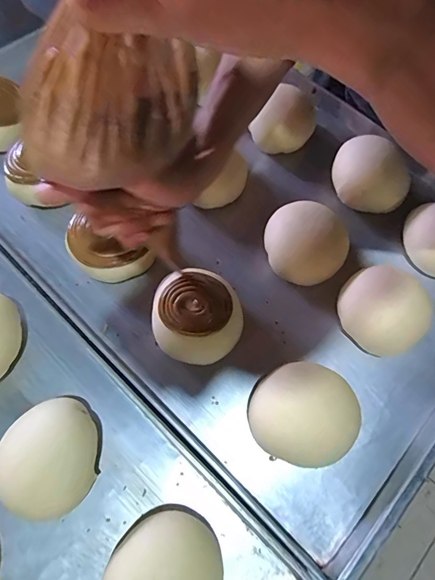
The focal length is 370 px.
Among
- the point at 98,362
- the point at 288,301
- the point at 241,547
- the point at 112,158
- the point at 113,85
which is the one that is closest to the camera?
the point at 113,85

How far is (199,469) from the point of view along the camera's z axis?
1.122 ft

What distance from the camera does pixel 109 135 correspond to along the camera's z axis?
0.587ft

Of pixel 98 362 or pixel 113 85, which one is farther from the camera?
pixel 98 362

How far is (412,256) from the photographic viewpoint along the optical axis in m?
0.436

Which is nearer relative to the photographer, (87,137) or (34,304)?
(87,137)

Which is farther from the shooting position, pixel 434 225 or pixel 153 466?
pixel 434 225

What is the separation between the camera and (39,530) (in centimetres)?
32.3

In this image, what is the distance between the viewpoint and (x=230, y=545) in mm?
326

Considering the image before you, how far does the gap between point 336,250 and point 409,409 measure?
0.591 feet

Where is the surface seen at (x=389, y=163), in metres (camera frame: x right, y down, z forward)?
(0.198, -0.145, 0.426)

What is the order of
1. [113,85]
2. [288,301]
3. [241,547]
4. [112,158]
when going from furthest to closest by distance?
[288,301], [241,547], [112,158], [113,85]

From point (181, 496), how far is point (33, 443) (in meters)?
0.138

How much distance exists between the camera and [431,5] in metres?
0.148

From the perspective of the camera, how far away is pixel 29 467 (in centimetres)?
29.4

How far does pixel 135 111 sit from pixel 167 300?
0.204 meters

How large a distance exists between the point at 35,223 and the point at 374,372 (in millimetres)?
423

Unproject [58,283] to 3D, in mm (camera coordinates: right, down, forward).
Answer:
(-176, -7, 411)

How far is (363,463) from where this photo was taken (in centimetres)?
35.6

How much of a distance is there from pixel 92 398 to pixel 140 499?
103mm

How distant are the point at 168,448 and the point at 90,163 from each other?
0.891ft

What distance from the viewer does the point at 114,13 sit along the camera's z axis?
0.134 metres

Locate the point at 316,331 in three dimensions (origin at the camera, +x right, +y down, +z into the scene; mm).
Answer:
(109, 45, 407)
